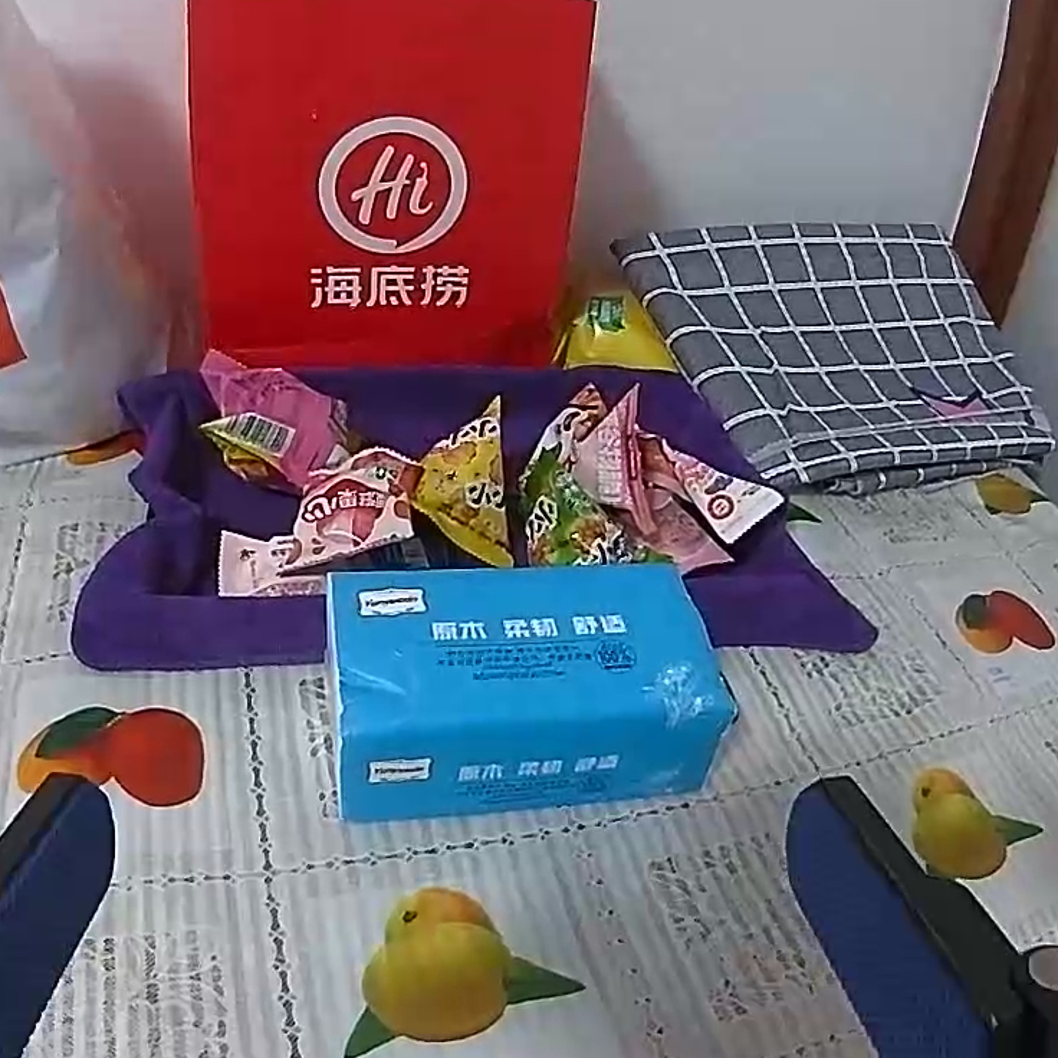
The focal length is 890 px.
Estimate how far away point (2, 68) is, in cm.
34.9
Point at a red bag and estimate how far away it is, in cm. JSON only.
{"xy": [388, 176], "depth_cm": 47.0}
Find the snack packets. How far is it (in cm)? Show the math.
Pixel: (467, 492)
Opposite edges: (414, 489), (505, 482)
Size in pixels = √((505 − 414)² + (489 − 482)²) = 91 px
Real size ≈ 4.8 cm
Distance from the camera = focal length × real size ÷ size in pixels = 890 × 4.8 ÷ 91 = 46.9 cm
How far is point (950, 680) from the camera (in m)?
0.42
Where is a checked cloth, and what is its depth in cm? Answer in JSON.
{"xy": [827, 348], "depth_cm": 60.8}
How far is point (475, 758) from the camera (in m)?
0.32
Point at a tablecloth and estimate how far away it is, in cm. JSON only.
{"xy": [467, 995], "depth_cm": 28.5}
